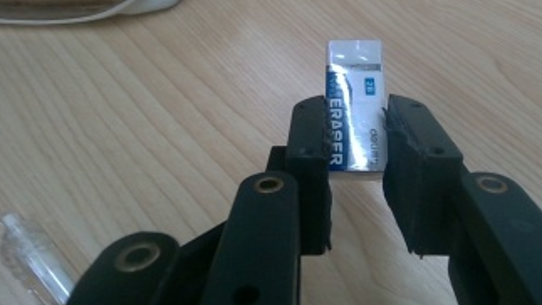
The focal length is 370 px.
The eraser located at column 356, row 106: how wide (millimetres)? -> 15 mm.
